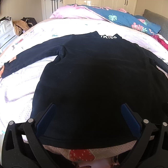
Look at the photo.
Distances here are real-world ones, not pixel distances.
the spot at pixel (147, 112) to the spot at pixel (65, 32) dist: 19.2 inches.
the spot at pixel (91, 43) to the spot at pixel (123, 66) dist: 6.2 inches.
the spot at pixel (115, 24) to the spot at pixel (27, 111) dist: 42.0 inches.
viewer distance to the spot at pixel (147, 112): 5.1 inches.
